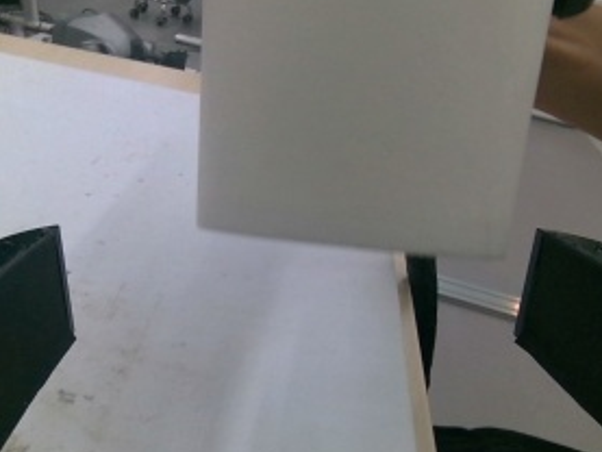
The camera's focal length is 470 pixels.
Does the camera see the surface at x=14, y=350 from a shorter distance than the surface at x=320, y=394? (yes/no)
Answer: Yes.
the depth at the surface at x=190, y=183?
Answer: ~36.6 cm.
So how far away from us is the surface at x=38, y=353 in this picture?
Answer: ~7.7 cm.
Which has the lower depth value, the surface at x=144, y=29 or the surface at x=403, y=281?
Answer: The surface at x=403, y=281.
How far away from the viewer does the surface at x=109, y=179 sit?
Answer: ~34.7 cm.
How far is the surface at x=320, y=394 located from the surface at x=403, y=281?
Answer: ~11.7 cm.
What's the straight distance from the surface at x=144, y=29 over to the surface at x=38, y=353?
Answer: ~296.5 cm.
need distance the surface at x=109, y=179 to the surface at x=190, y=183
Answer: ~6.1 cm.
